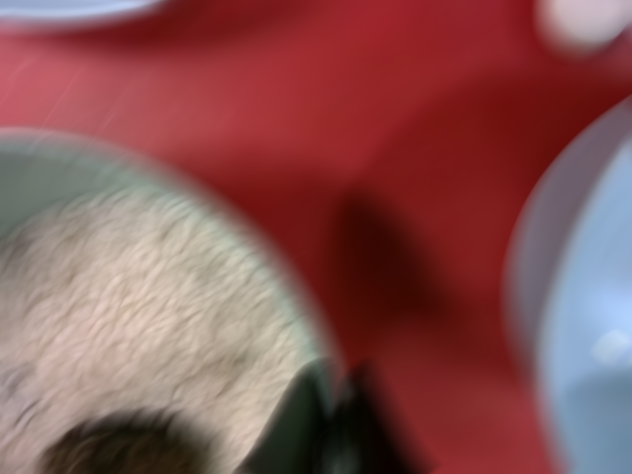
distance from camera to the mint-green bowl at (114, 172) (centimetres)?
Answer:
9.8
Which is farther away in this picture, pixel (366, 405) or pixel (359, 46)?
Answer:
pixel (359, 46)
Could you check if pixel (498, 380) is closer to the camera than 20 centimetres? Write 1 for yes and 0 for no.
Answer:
1
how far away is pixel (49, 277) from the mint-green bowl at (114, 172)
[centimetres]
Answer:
3.5
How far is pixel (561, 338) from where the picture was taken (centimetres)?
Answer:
11.5
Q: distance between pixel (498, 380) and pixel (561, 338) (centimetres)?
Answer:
2.3
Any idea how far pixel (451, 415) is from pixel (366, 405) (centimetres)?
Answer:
7.1
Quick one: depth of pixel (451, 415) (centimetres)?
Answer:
12.8
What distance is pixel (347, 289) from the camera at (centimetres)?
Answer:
12.4
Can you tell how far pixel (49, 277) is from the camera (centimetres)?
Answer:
11.1
